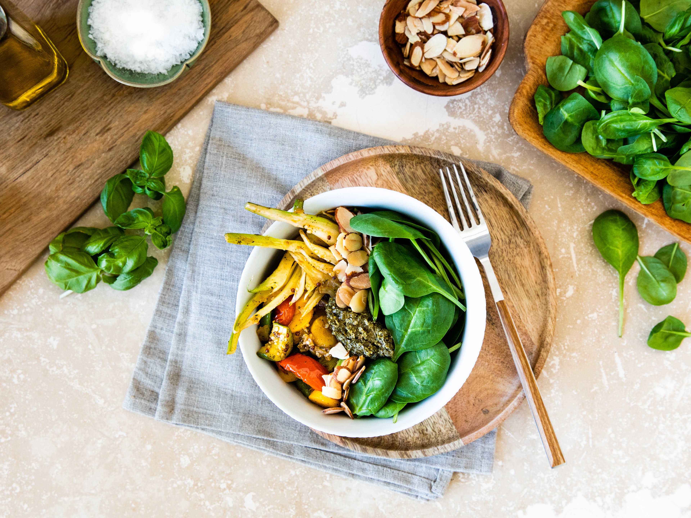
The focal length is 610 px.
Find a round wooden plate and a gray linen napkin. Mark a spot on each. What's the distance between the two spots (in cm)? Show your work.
Round wooden plate: at (508, 267), depth ≈ 41.2 cm
Gray linen napkin: at (209, 304), depth ≈ 43.6 cm
Difference across the image ≈ 20.8 cm
Depth difference = 43.6 - 41.2 = 2.4 cm
Total distance = sqrt(difference across the image^2 + depth difference^2) = sqrt(20.8^2 + 2.4^2) = 20.9 cm
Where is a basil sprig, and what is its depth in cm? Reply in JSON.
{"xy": [112, 242], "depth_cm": 41.8}
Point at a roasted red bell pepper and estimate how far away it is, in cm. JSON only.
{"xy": [305, 369], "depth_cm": 36.6}
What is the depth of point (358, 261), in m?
0.35
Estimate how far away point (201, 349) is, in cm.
43.8
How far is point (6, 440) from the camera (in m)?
0.46
